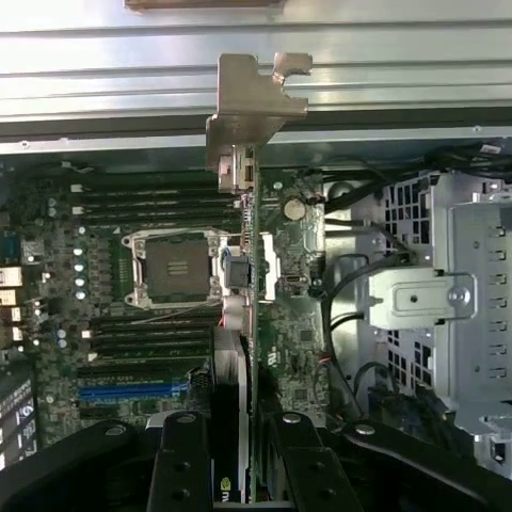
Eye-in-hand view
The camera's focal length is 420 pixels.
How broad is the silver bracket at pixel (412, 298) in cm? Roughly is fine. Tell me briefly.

Around 5 cm, I'd say.

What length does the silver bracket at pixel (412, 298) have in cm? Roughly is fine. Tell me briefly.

8 cm.

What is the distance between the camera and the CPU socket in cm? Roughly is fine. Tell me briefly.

Approximately 40 cm.

